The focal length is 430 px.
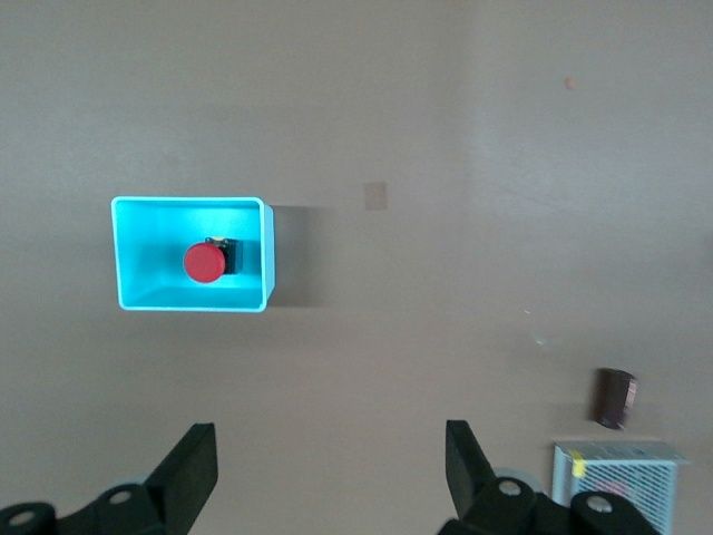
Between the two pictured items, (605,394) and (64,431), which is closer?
(605,394)

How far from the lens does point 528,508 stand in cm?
9.9

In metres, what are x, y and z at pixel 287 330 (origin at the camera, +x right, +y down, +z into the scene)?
(-0.081, 0.066, 0.488)

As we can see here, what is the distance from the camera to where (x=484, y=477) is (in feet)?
0.378

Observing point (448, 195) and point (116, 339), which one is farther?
point (116, 339)

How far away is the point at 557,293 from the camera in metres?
0.475

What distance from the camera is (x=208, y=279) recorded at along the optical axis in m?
0.403

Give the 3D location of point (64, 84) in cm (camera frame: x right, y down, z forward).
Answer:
(-31.1, -19.8, 45.0)

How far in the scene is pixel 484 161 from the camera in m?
0.454

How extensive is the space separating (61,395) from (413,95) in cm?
52.7

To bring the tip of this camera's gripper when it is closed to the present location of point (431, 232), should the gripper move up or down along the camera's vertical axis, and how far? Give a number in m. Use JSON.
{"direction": "up", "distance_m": 0.105}

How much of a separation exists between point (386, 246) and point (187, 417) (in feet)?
1.008

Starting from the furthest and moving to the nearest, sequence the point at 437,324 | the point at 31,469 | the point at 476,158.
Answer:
the point at 31,469 → the point at 437,324 → the point at 476,158

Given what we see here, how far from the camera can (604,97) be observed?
0.440m

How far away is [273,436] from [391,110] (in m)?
0.390

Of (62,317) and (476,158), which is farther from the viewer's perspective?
(62,317)

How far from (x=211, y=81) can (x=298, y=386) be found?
0.344 meters

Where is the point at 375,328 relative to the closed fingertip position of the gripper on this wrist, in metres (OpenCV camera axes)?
(0.028, 0.000, 0.321)

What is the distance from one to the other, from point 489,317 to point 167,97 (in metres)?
0.419

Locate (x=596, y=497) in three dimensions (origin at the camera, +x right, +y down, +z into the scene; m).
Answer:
(0.056, 0.053, 0.100)

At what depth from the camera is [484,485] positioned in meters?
0.113

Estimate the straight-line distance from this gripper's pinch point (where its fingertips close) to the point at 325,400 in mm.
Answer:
348

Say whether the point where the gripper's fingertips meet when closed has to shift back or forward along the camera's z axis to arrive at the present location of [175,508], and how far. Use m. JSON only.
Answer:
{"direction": "back", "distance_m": 0.046}

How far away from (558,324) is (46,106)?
603mm

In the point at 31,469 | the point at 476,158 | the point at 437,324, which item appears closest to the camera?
the point at 476,158

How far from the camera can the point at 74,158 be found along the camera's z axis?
46.2 cm

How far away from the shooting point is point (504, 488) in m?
0.107
